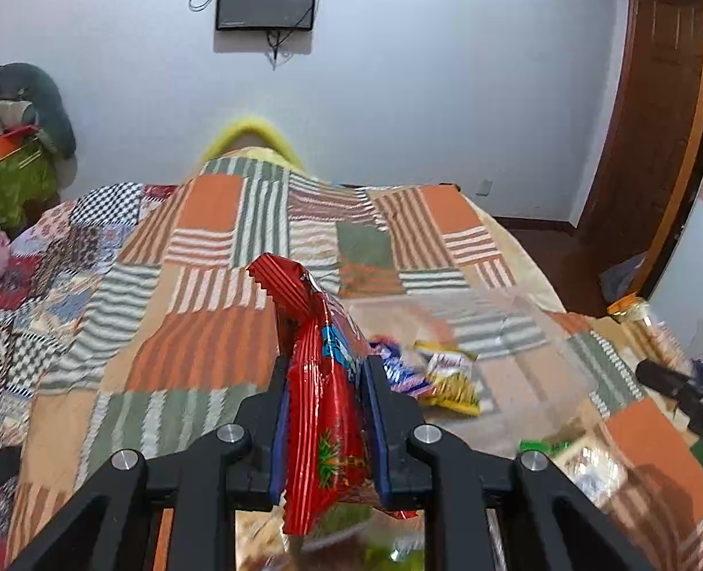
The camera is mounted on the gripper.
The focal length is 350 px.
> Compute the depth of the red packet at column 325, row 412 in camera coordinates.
I'd estimate 89 millimeters.
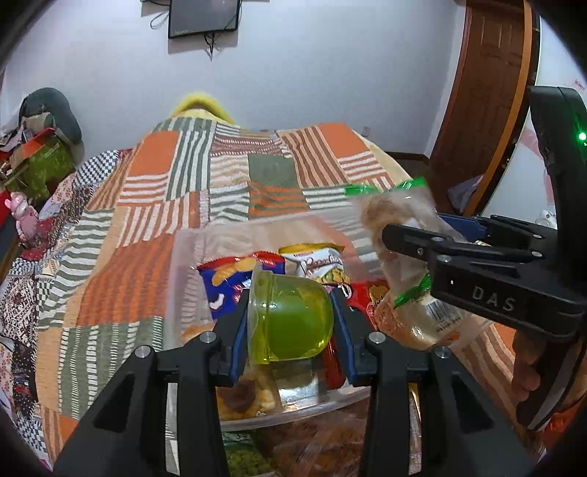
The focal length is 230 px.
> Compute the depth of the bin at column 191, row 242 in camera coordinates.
I'd estimate 186 millimeters.
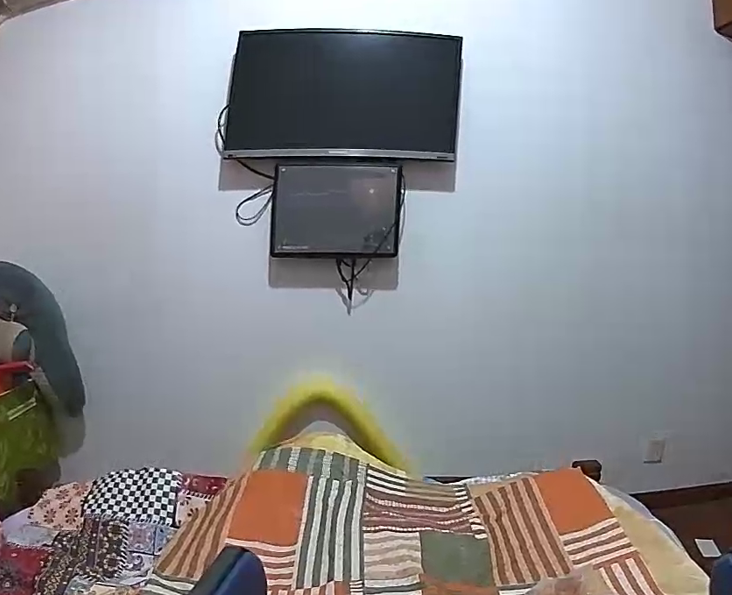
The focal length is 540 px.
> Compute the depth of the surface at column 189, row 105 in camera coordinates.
I'd estimate 1677 millimeters.
